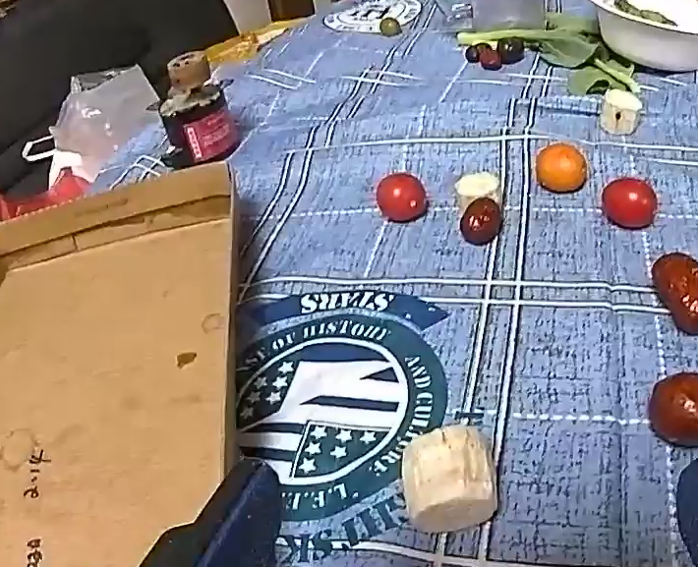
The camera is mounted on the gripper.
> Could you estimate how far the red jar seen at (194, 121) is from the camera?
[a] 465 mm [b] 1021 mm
a
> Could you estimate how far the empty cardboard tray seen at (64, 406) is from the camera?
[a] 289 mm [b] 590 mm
a
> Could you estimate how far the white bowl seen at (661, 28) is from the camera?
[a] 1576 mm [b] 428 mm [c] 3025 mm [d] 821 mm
b
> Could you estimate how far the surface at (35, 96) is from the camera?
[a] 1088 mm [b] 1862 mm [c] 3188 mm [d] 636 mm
a
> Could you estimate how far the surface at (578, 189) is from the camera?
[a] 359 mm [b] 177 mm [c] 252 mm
a
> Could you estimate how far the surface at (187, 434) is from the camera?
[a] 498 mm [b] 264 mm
b
